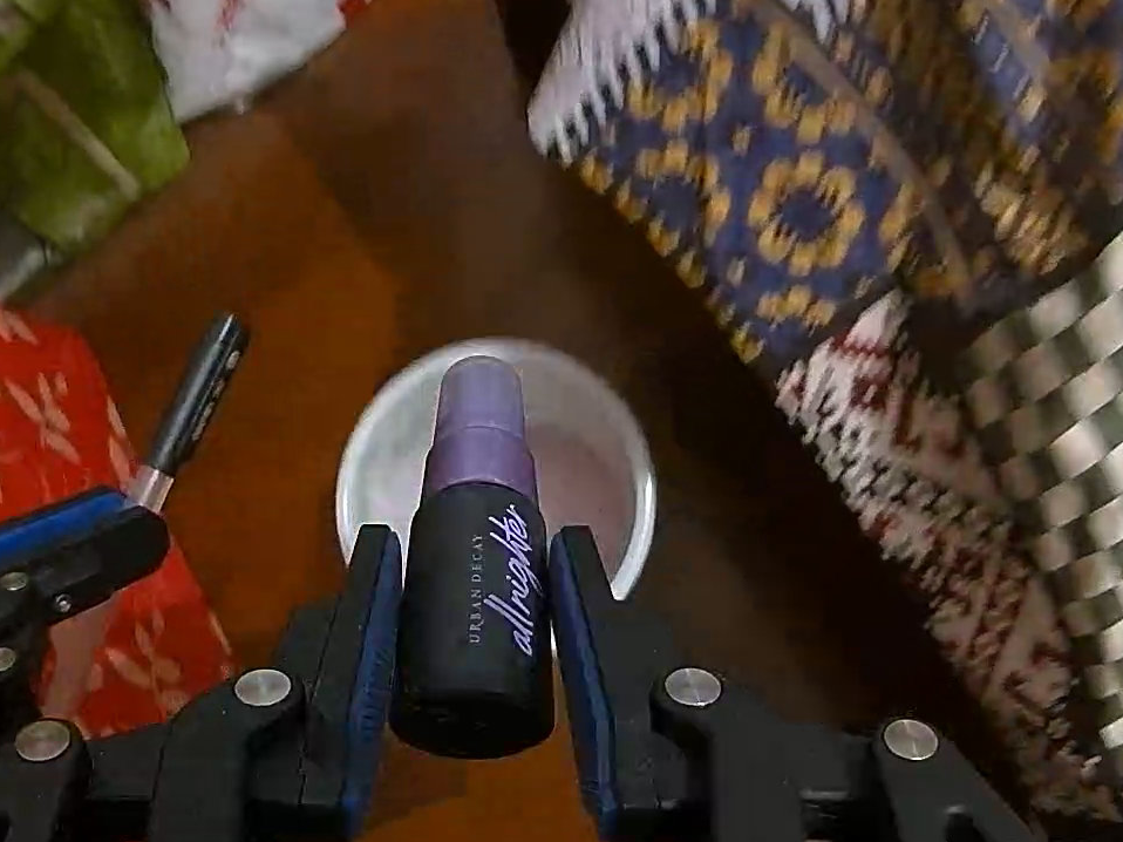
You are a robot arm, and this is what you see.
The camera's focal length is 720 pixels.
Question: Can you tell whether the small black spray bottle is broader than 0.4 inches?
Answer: yes

